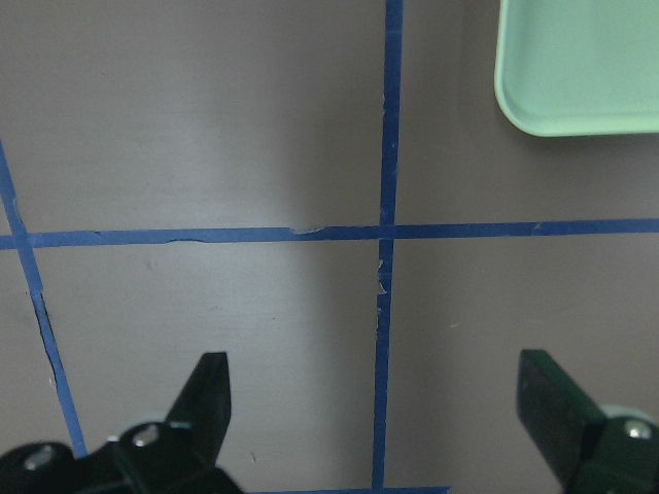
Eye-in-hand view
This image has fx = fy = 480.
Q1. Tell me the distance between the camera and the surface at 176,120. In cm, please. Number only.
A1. 28.9

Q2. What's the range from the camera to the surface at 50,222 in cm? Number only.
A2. 31.1

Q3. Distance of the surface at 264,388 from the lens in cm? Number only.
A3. 36.3

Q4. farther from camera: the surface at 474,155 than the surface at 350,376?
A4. Nope.

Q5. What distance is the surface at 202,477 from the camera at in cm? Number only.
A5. 8.0

